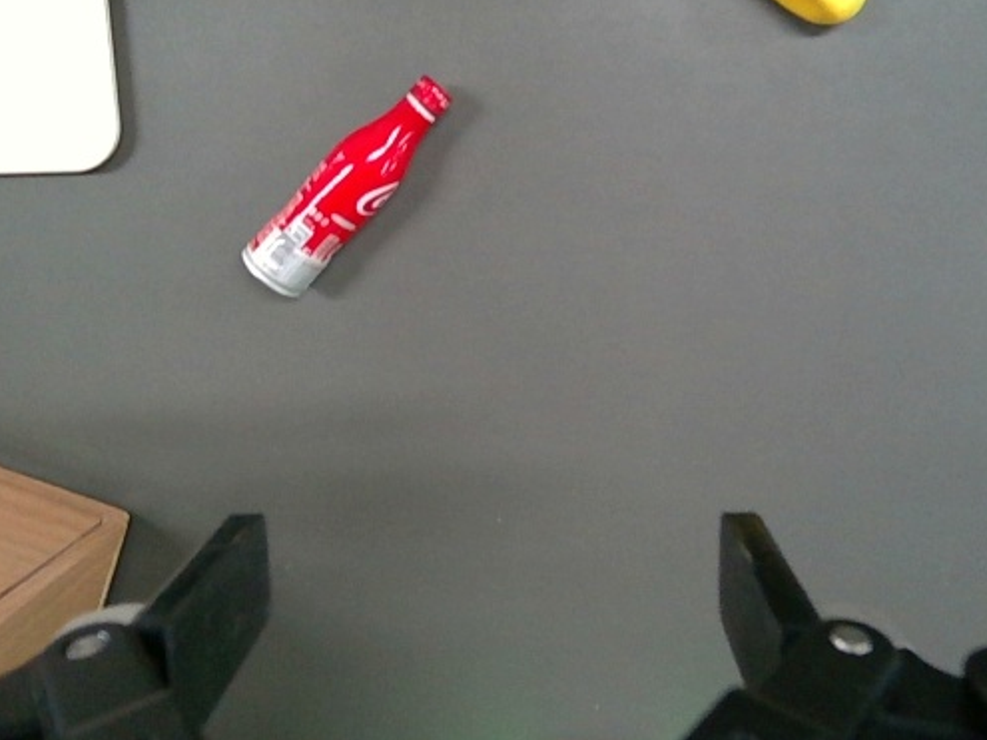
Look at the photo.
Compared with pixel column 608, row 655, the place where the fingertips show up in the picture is higher.
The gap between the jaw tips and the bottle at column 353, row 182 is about 41.5 centimetres.
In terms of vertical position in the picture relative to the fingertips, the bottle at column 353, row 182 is further up.
